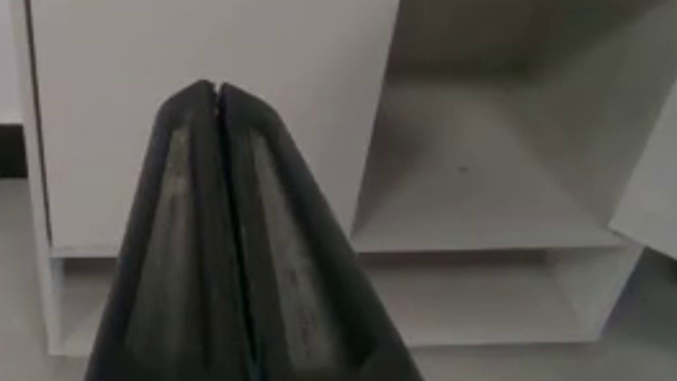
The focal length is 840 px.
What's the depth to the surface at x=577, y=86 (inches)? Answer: 29.7 in.
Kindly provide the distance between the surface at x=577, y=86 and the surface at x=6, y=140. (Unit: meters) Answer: 0.517 m.
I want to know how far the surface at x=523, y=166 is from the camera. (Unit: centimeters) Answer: 74.9 cm.
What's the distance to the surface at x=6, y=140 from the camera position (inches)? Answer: 30.6 in.
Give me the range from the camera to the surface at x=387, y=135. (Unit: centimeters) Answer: 75.0 cm.
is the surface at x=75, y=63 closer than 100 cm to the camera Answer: Yes.
